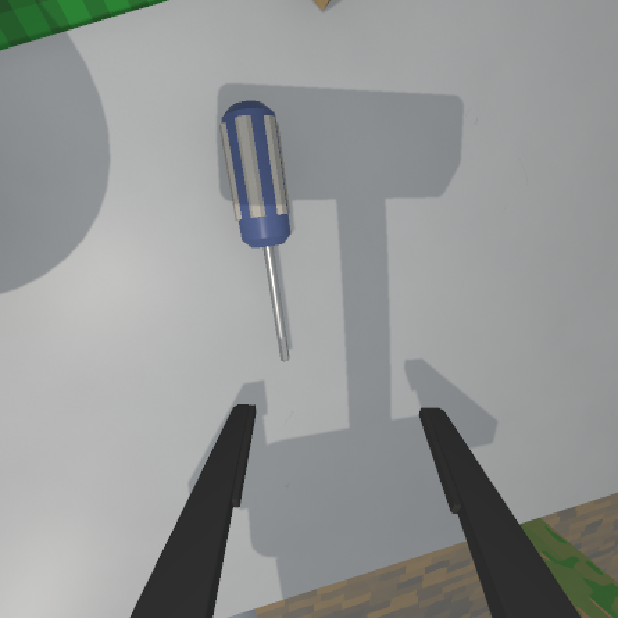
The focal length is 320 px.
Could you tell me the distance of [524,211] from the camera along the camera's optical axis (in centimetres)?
16.1

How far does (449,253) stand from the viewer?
0.499 feet

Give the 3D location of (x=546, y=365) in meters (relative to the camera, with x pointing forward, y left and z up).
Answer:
(0.191, -0.137, -0.033)

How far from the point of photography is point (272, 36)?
0.11 m

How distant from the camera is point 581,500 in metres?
0.23

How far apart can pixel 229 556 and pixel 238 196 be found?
0.526 feet

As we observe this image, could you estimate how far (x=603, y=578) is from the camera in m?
1.18

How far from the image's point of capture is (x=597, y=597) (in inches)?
43.75

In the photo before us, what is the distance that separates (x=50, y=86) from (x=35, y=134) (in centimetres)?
1.5

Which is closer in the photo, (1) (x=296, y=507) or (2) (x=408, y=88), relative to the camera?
(2) (x=408, y=88)

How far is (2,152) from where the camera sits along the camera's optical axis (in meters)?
0.09

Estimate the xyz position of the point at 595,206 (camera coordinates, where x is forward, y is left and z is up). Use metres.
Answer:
(0.175, -0.152, 0.055)

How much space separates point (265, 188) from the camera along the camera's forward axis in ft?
0.33

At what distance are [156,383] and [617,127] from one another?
253mm

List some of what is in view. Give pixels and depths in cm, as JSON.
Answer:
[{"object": "screwdriver", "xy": [259, 189], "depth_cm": 10.1}]
